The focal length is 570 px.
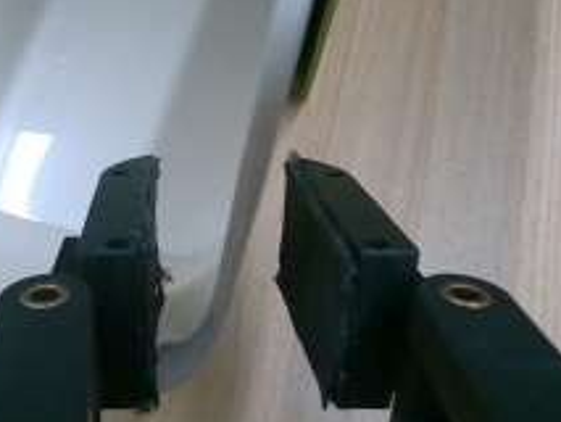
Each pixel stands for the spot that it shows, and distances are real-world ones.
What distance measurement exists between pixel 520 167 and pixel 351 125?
4.8 cm

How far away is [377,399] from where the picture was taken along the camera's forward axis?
0.294 ft

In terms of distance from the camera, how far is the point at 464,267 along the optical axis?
0.528ft

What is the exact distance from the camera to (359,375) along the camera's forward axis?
0.09m

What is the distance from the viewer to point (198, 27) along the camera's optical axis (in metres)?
0.19

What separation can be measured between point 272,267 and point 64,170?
0.227 feet

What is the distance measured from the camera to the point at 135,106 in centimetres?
17.5

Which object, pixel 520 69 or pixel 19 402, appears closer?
pixel 19 402

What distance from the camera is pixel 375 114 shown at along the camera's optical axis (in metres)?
0.18

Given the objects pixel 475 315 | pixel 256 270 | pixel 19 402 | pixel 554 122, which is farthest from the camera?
pixel 554 122

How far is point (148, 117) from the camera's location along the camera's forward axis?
17.4cm

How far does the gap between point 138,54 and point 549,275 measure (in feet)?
0.44

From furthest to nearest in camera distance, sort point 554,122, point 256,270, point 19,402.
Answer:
point 554,122 > point 256,270 > point 19,402

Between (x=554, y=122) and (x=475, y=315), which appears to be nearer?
(x=475, y=315)

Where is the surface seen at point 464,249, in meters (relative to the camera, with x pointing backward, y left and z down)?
(-0.163, -0.048, 0.010)

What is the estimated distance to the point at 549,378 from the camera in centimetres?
6.6

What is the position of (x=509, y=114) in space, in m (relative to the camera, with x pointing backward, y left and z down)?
(-0.183, -0.066, -0.028)

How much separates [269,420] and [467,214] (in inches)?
3.07

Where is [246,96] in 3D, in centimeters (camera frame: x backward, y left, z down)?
(-18.0, 1.1, -3.6)

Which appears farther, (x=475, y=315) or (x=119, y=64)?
(x=119, y=64)

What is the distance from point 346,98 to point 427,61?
30 mm

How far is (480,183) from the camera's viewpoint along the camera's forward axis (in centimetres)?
17.2

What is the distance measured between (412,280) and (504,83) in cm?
12.5
